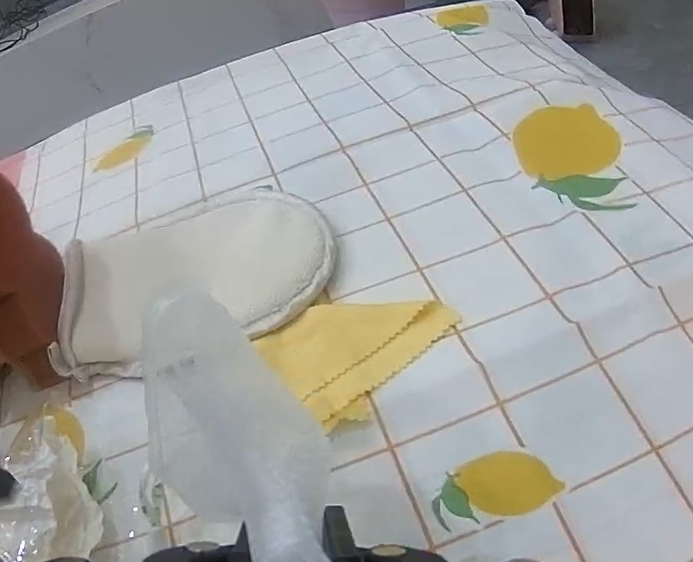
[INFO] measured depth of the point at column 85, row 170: 48.1 cm
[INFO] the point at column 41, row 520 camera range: 20.5 cm
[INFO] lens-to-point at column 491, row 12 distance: 55.4 cm
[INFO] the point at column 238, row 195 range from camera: 38.9 cm
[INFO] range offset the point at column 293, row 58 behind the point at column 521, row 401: 29.2 cm
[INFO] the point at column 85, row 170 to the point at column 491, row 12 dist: 39.9 cm
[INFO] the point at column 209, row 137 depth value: 46.7 cm
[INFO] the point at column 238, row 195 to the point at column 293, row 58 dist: 21.8 cm
